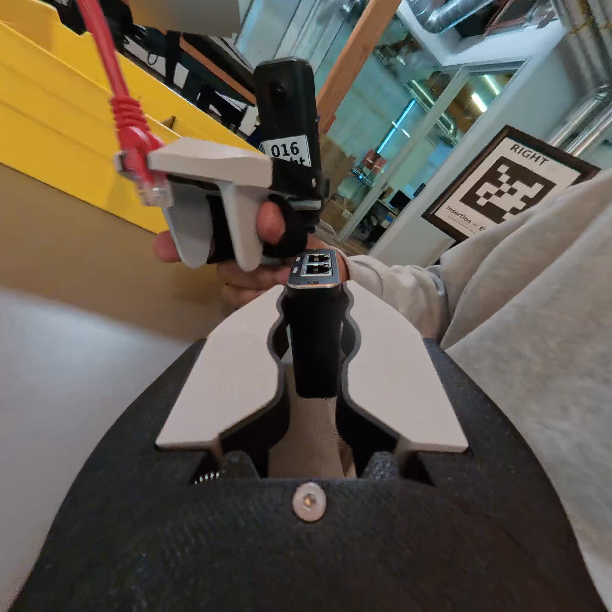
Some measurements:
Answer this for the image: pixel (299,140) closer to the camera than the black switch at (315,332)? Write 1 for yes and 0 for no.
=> 0
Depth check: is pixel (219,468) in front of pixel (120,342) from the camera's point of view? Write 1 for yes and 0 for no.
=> 1
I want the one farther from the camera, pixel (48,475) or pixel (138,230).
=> pixel (138,230)
